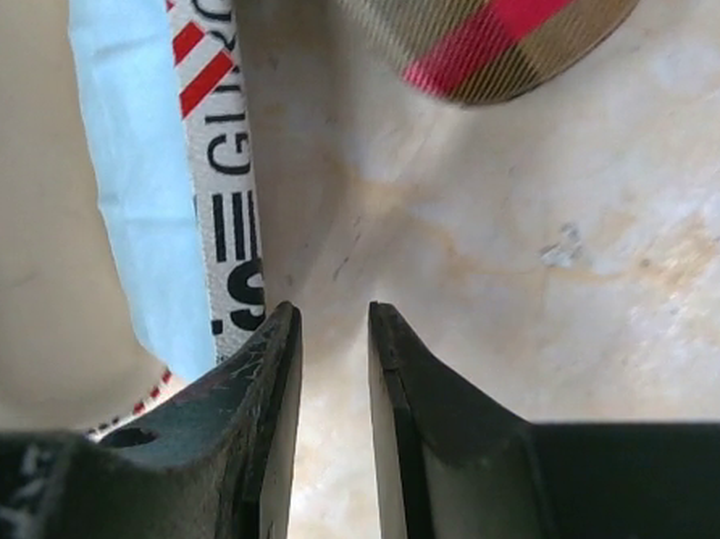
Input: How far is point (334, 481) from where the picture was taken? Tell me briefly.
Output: Somewhere near 7.8 inches.
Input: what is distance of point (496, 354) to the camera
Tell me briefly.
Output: I'd estimate 6.7 inches.
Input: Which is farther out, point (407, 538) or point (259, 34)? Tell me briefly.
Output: Point (259, 34), by depth.
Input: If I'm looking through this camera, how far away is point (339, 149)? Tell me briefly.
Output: Close to 6.6 inches.
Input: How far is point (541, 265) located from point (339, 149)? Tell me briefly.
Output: 2.4 inches or so.
